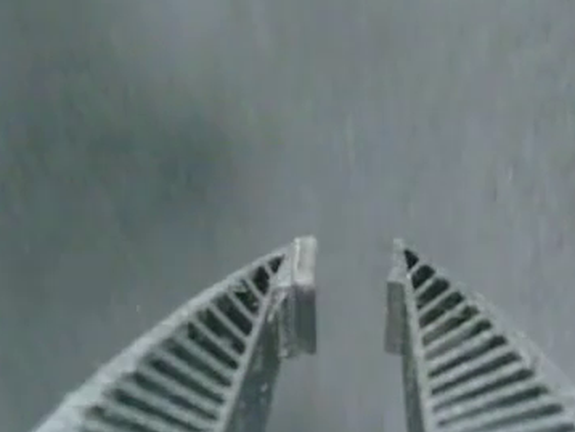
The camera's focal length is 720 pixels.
Prompt: Given the black table at pixel column 97, row 2 and the spot at column 156, row 415, return the one farther from the camera. Reply in plain English.
Response: Of the black table at pixel column 97, row 2 and the spot at column 156, row 415, the more distant from the viewpoint is the black table at pixel column 97, row 2.

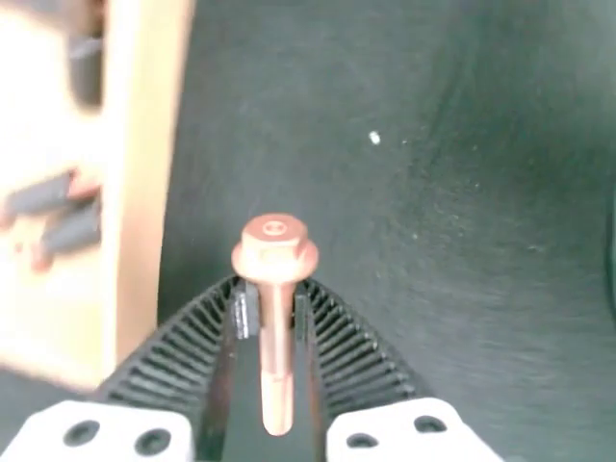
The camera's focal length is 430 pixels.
Prompt: Given the cardboard box at pixel column 141, row 144 and the copper bolt at pixel column 276, row 252, return the one farther from the camera. Reply in plain English.
Response: Of the cardboard box at pixel column 141, row 144 and the copper bolt at pixel column 276, row 252, the more distant from the viewpoint is the cardboard box.

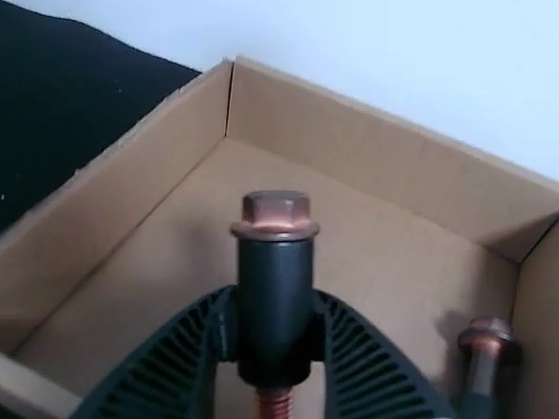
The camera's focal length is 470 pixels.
Prompt: Given the box at pixel column 392, row 151 and the sleeve at pixel column 274, row 288, return the one farther from the camera. Reply in plain English.
Response: Of the box at pixel column 392, row 151 and the sleeve at pixel column 274, row 288, the more distant from the viewpoint is the box.

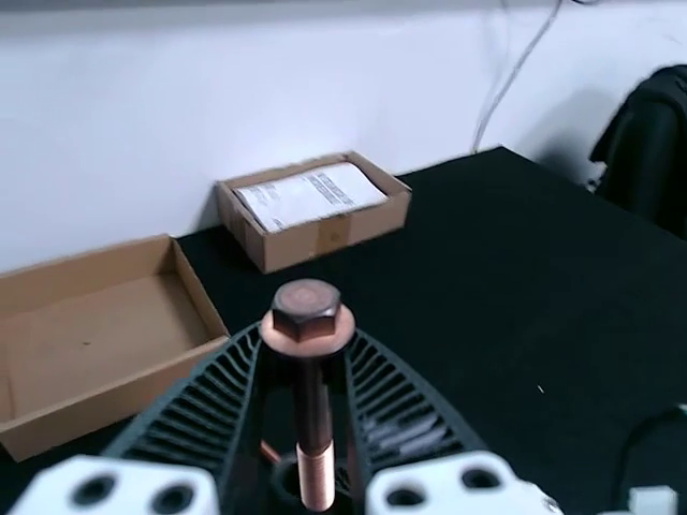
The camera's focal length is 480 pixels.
Prompt: Given the spot at column 455, row 307 and the copper hex-head bolt at pixel column 310, row 417, return the one farther from the camera. Reply in plain English.
Response: Of the spot at column 455, row 307 and the copper hex-head bolt at pixel column 310, row 417, the more distant from the viewpoint is the spot at column 455, row 307.

